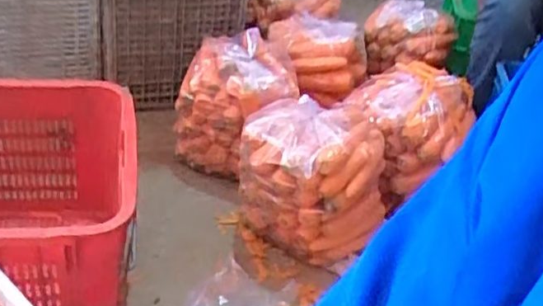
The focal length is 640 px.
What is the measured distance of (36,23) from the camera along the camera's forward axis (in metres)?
2.075

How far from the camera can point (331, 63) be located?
1539mm

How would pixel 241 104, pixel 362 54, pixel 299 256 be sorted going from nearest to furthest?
pixel 299 256
pixel 241 104
pixel 362 54

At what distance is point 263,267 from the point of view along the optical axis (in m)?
1.296

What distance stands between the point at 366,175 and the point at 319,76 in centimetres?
38.0

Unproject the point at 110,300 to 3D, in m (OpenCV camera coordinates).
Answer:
(-0.263, 0.241, 1.035)

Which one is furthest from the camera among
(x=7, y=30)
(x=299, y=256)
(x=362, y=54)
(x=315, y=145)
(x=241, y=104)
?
(x=7, y=30)

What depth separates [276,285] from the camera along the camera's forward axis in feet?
4.163

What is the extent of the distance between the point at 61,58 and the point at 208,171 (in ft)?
2.751

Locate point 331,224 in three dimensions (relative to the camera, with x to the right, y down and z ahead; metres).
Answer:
(0.115, 0.137, 1.230)

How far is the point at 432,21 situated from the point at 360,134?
1.943 feet

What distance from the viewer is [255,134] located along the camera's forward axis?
116.6 centimetres

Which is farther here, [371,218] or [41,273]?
[371,218]

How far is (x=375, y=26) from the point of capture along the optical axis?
1.578 meters

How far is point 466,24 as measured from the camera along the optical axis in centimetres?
175.8

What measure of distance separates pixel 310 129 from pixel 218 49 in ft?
1.263

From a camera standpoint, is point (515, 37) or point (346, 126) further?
point (515, 37)

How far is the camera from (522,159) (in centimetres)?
24.3

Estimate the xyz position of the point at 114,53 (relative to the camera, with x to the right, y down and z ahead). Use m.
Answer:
(-0.476, -0.303, 1.943)

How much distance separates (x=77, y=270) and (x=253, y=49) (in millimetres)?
677

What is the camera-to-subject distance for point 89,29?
2100mm

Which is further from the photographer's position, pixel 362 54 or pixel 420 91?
pixel 362 54

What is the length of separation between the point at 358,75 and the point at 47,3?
1191mm
